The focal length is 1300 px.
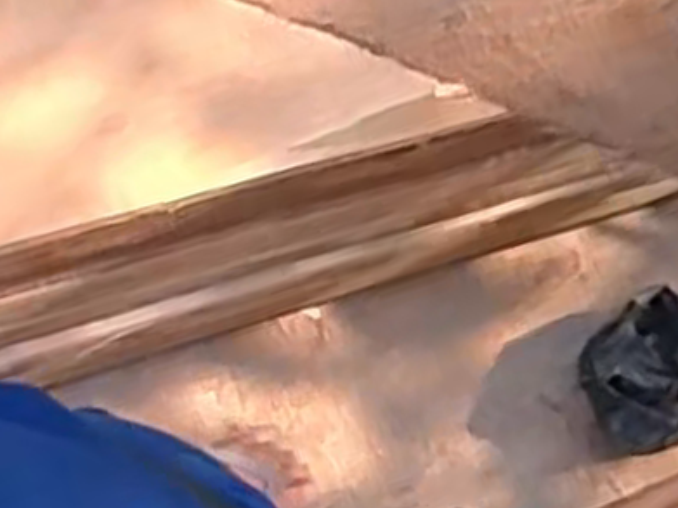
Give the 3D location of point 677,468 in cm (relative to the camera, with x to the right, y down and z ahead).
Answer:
(38.7, 24.6, 146.2)

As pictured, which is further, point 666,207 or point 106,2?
point 666,207

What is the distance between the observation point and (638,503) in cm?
145.0

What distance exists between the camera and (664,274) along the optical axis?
1.52 metres

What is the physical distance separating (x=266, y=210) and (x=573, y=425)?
507 millimetres

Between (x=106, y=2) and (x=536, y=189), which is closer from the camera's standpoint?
(x=106, y=2)

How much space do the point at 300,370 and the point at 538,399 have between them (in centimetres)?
27.8

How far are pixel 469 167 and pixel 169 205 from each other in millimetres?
291

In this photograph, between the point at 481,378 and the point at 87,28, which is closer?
the point at 87,28

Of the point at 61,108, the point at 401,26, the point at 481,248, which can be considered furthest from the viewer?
the point at 481,248

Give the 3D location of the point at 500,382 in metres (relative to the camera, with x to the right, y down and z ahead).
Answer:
(0.189, 0.150, 1.509)

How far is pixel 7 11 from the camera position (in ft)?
3.85

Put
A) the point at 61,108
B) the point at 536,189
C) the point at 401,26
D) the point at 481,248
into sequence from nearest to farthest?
the point at 401,26, the point at 61,108, the point at 536,189, the point at 481,248

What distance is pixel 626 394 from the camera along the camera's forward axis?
1396mm

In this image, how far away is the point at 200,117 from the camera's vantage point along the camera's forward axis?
3.914ft

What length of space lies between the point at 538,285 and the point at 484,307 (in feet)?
0.30

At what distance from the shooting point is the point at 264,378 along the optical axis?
148.4cm

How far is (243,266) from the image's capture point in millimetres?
1302

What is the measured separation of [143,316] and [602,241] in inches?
21.45

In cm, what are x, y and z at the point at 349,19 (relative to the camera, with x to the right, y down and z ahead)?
(0.2, -4.3, 24.2)

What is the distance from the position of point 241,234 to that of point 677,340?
526mm

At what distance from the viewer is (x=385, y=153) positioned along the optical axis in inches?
43.42

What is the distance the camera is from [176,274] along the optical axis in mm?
1284
